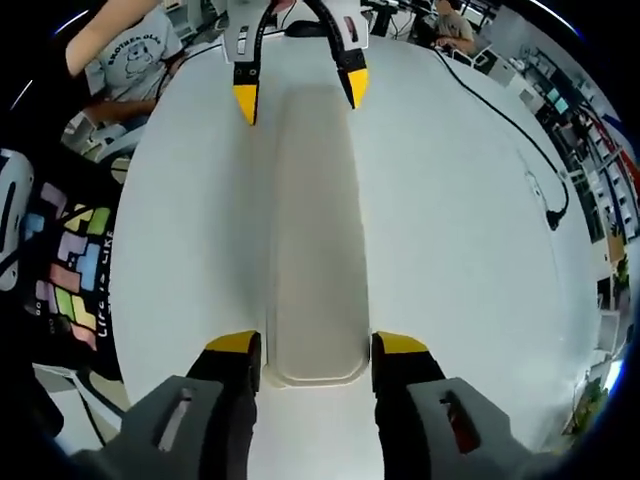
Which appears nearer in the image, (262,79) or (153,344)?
(153,344)

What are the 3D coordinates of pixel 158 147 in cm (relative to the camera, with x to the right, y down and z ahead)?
(-17.5, -10.1, 16.7)

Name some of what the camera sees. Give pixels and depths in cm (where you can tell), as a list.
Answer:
- black cable (502, 115)
- grey printed shirt (125, 55)
- desk (450, 251): 15.3 cm
- case (312, 240): 11.4 cm

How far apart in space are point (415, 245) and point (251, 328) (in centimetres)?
13.4

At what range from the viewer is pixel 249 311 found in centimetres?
12.9

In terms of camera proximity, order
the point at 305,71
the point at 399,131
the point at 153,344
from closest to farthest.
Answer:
the point at 153,344 → the point at 399,131 → the point at 305,71

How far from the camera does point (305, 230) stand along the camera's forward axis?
0.382 ft

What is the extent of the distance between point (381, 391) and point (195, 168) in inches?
8.09

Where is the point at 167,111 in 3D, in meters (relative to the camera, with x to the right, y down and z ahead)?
(-0.199, -0.169, 0.187)

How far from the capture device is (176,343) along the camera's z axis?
11.5 centimetres

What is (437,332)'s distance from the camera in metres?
0.13

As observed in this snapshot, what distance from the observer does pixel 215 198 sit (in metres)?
0.15

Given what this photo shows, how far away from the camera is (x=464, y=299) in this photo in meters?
0.14

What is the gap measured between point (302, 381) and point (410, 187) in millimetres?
167

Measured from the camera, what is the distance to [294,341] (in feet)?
0.30

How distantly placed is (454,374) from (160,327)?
238 millimetres

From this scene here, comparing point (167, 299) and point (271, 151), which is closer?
point (167, 299)

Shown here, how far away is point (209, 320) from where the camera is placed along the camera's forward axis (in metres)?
0.12
